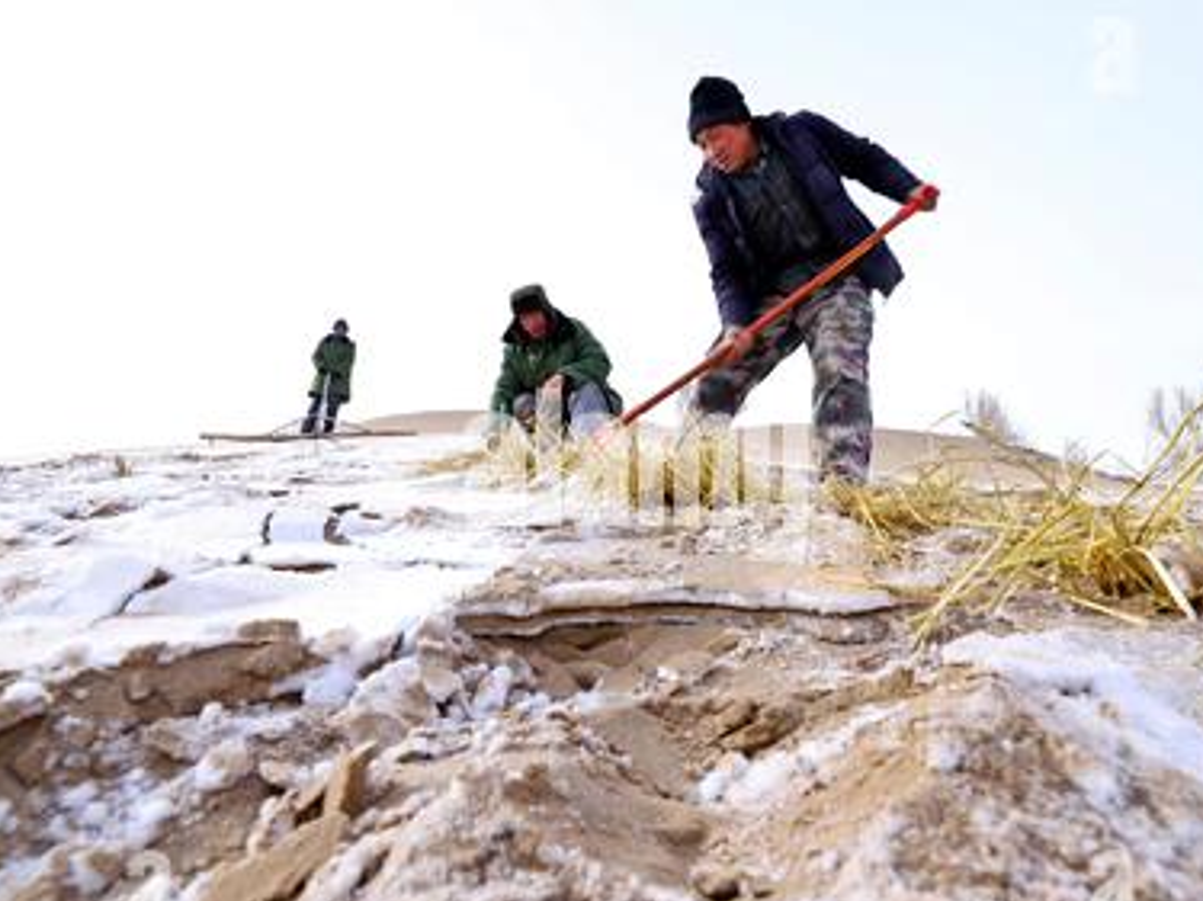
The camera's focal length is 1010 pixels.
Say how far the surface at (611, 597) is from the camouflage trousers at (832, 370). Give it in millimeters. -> 1873 millimeters
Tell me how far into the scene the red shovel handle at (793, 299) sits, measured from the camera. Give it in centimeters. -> 366.8 centimeters
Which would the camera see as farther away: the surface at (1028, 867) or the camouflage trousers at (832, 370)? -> the camouflage trousers at (832, 370)
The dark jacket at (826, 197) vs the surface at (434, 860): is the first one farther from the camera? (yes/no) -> yes
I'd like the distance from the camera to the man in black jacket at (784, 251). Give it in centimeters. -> 392.4 centimeters
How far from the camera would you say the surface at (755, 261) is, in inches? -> 157.4 inches
